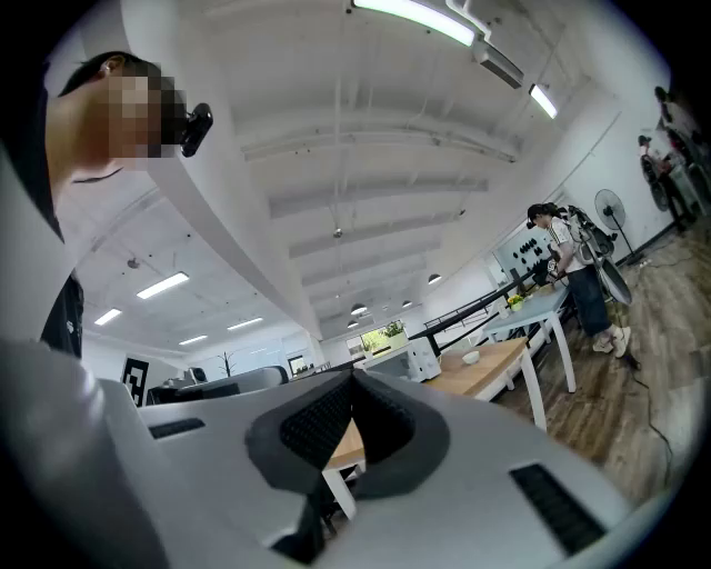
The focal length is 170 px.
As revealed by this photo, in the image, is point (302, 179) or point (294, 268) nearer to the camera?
point (302, 179)

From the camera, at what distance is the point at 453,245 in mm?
5539

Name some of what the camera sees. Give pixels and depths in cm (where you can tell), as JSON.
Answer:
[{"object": "pale counter", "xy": [532, 308]}, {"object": "wooden counter", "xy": [494, 371], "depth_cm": 57.7}, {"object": "wood-plank floor", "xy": [613, 420]}, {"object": "white microwave", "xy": [417, 357], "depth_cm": 93.3}, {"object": "person", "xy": [572, 268]}, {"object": "fan", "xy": [609, 209]}]

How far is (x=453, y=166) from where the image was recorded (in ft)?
9.291

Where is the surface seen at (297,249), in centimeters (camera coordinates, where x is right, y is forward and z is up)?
(-136.5, 382.6, 93.5)

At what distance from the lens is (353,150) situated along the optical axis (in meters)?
2.124

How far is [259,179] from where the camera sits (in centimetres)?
200.3

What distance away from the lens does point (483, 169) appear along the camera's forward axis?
9.921ft

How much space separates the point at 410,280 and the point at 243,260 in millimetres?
6554

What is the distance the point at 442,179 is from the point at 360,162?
212.3 cm

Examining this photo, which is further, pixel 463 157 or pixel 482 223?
pixel 482 223

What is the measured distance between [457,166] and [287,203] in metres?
3.611

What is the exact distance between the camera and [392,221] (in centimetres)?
416.6

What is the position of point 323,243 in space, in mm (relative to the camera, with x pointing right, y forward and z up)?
(-749, 3985, 1095)

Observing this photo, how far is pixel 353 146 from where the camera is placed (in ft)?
6.099

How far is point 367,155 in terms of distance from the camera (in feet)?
7.406

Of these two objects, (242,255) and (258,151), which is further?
(258,151)

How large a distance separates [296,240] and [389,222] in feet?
7.831
